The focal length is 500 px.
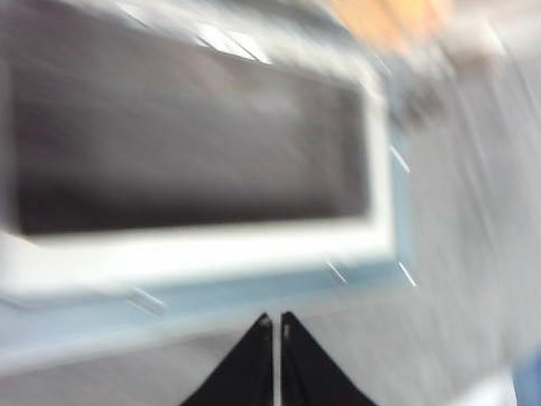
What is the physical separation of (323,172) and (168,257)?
0.531 ft

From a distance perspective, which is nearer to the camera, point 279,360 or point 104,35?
point 279,360

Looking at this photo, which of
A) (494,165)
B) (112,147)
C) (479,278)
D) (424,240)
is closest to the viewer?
(112,147)

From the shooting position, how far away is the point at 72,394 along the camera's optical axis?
0.230 meters

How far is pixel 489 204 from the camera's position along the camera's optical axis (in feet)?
1.745

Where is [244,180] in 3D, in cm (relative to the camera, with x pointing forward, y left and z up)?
(30.3, 1.5, 1.3)

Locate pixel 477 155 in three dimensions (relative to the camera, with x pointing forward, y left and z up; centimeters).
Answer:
(51.9, -21.3, 4.9)

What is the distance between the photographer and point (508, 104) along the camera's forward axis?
0.578 m

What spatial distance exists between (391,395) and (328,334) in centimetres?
9.4

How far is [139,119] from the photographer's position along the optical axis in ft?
0.849

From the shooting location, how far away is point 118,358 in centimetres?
24.5

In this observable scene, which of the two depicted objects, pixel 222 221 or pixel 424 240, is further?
pixel 424 240

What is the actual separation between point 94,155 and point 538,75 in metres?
0.606

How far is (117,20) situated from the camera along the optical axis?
10.00 inches

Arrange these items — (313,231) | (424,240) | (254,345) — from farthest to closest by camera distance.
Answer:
(424,240)
(313,231)
(254,345)

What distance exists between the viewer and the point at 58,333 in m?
0.187

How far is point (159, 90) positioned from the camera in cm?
26.8

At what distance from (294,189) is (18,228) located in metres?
0.169

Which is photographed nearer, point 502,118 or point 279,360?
point 279,360

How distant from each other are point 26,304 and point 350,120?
264mm

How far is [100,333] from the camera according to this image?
0.197 m

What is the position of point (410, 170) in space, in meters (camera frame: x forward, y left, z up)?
(0.430, -0.120, 0.028)

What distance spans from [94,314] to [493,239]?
454 millimetres
